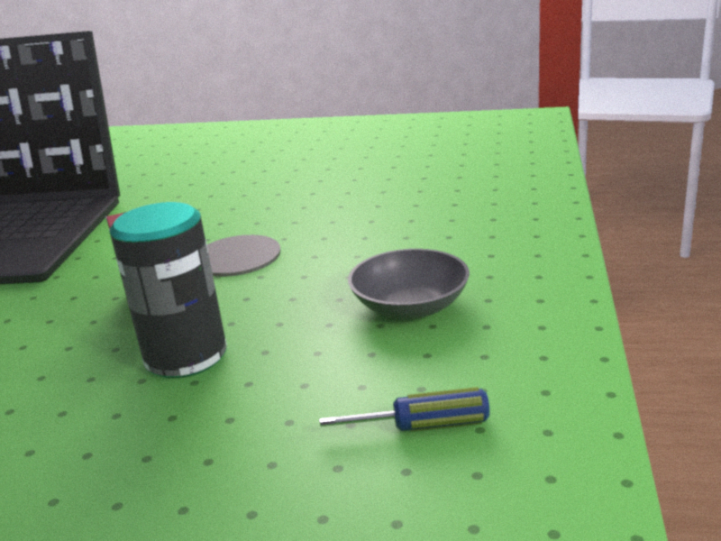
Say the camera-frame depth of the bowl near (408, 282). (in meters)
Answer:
around 0.681 meters
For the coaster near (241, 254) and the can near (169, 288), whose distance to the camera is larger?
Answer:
the coaster
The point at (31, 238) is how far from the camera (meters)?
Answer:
around 0.843 meters
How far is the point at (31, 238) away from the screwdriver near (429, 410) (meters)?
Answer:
around 0.550 meters
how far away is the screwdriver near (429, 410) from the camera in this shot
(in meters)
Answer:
around 0.494 meters
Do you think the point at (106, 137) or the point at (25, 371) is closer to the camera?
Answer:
the point at (25, 371)
